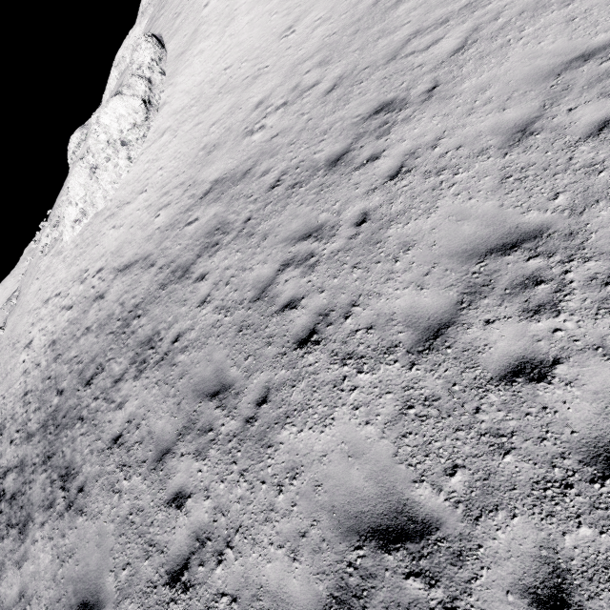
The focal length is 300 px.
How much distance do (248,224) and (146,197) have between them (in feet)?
35.0

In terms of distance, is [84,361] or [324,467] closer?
[324,467]

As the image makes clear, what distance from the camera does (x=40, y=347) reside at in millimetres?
17500

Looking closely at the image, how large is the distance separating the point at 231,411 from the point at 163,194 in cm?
1327

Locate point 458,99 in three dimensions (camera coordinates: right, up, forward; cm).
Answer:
(339, 452, 671)

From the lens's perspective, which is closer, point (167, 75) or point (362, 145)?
point (362, 145)

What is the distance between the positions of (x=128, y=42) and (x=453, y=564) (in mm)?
41262

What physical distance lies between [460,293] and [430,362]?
1.16 meters

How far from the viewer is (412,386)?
418cm

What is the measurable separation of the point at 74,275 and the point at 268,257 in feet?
57.1

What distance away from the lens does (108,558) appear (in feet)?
18.8

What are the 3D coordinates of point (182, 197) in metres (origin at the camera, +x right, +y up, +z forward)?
(-5.44, 4.77, 13.55)

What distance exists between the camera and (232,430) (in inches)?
218

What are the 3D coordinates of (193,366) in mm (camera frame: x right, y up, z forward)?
(-2689, -1476, 7324)

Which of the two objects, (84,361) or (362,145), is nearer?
(362,145)

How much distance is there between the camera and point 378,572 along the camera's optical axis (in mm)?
3334

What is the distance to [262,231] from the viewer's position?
28.0 ft

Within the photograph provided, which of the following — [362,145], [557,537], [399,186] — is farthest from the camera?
[362,145]

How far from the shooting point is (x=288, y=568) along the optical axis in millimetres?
3836

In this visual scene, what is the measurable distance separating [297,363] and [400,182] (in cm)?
431

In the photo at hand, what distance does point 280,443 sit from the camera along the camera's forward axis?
481 centimetres

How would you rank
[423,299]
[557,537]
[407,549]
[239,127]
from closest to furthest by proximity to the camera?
[557,537] → [407,549] → [423,299] → [239,127]

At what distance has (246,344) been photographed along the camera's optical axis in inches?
260
